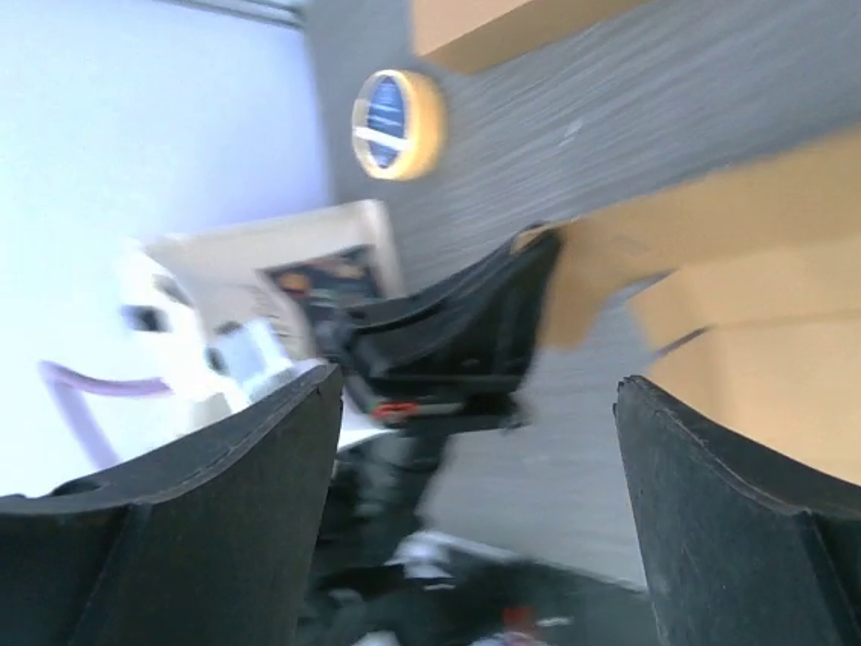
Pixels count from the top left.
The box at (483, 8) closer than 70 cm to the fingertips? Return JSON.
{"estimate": true}

